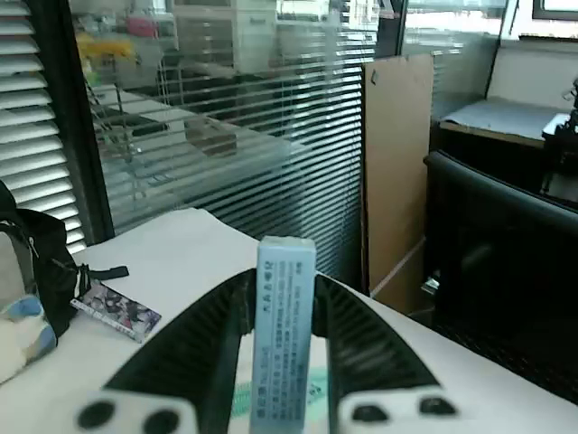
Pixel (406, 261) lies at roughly 139 centimetres from the camera.
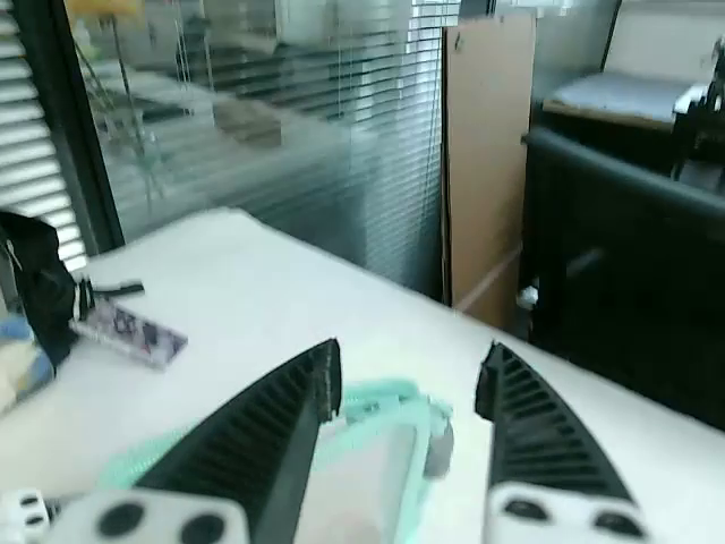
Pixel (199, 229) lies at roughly 73 centimetres from the camera.
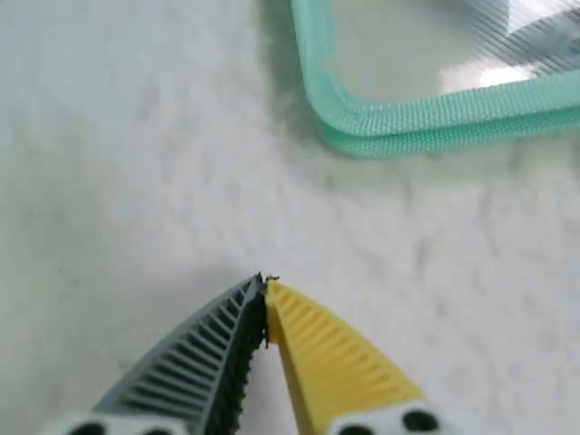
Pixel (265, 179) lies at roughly 16 centimetres from the camera.
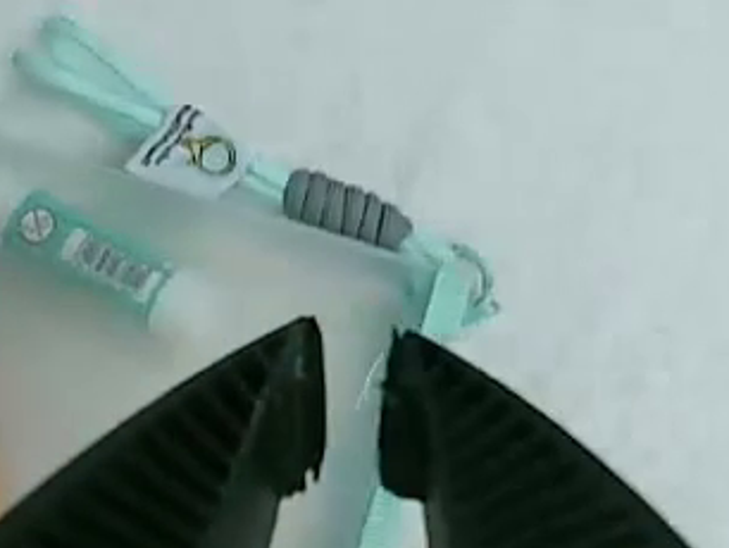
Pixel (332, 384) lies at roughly 31 centimetres from the camera.
